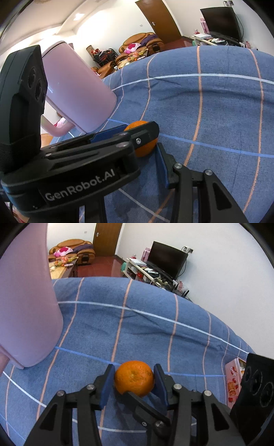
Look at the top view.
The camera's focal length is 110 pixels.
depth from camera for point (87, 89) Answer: I'd estimate 19.4 centimeters.
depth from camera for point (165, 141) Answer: I'd estimate 12.8 centimeters.
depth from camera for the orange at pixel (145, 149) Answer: I'd estimate 11.1 centimeters.
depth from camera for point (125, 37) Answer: I'd estimate 296.8 centimeters.
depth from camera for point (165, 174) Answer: I'd estimate 6.7 centimeters.
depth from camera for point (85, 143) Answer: I'd estimate 11.5 centimeters.
